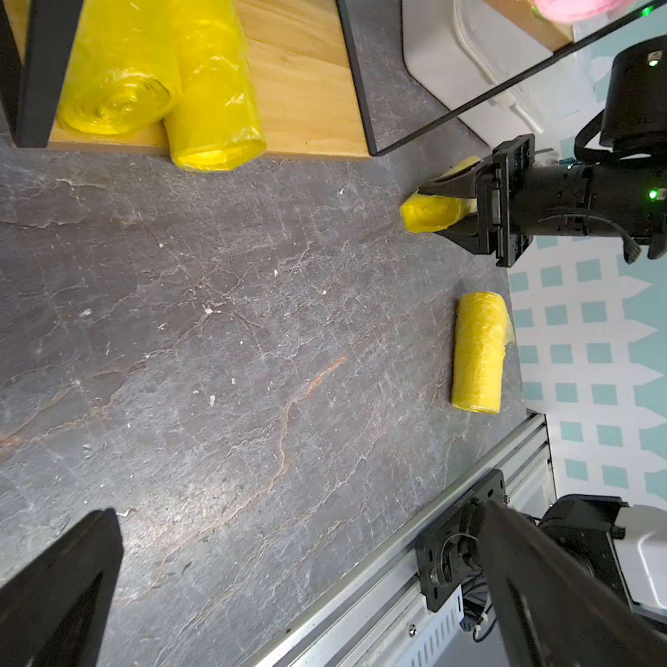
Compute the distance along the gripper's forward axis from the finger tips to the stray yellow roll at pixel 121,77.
roughly 13 centimeters

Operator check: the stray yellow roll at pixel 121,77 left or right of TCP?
left

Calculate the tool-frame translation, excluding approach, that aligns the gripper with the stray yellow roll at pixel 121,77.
8 centimeters left, then 10 centimeters up

